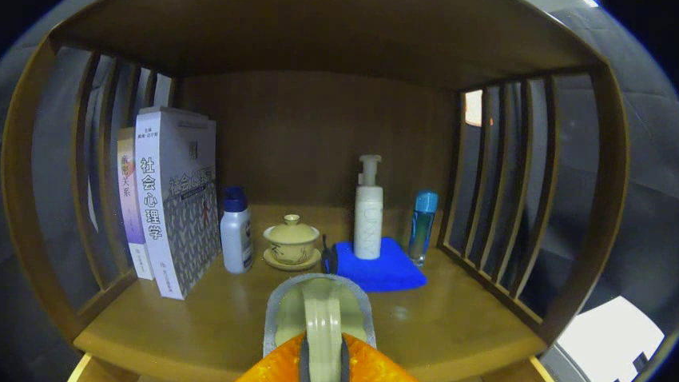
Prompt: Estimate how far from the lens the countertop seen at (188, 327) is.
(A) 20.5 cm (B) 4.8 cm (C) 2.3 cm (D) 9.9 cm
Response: A

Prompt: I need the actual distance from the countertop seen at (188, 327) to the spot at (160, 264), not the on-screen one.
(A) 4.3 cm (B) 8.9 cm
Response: B

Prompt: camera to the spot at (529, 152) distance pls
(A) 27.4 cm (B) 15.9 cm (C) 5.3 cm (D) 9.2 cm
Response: A

